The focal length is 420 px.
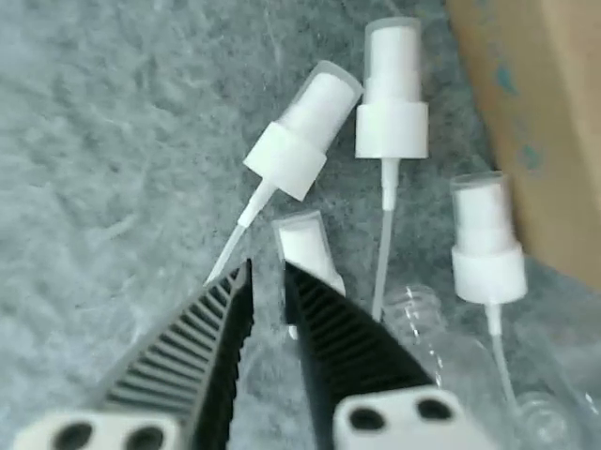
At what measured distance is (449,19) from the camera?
0.143 metres

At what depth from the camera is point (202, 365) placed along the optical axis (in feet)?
0.296

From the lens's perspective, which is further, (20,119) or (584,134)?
(20,119)

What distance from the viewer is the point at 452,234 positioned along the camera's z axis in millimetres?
156

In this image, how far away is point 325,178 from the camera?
15.4cm

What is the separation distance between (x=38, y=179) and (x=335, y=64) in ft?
0.377

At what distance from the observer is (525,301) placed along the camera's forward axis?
0.160m

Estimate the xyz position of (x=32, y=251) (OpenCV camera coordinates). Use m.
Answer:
(-0.099, 0.009, 0.159)

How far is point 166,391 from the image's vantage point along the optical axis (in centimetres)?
8.3

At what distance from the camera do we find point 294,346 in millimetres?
162

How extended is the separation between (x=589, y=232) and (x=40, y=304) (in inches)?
7.11

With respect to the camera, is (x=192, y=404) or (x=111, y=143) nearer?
(x=192, y=404)

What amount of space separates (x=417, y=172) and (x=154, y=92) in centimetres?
9.8

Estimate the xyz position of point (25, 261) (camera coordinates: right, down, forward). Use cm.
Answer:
(-10.2, 1.3, 15.9)

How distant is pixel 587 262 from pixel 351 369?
0.070 m

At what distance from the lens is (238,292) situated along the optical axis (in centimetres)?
11.6

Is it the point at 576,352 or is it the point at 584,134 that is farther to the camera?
the point at 576,352
